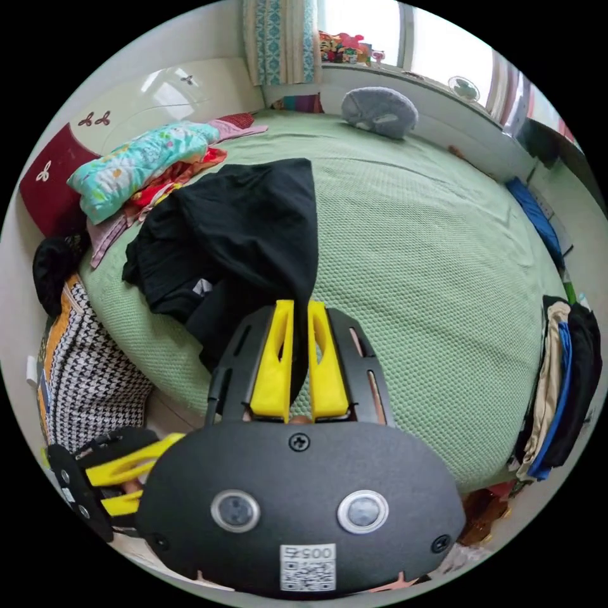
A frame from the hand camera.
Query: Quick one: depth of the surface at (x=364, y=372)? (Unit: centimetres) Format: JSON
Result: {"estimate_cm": 7.2}
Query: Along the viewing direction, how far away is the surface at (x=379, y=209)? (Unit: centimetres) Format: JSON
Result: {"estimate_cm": 29.3}
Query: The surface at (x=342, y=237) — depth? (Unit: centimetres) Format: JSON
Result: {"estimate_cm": 26.7}
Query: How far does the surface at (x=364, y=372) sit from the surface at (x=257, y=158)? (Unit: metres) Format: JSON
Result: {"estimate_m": 0.626}
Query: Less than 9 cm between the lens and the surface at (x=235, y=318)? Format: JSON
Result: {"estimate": false}
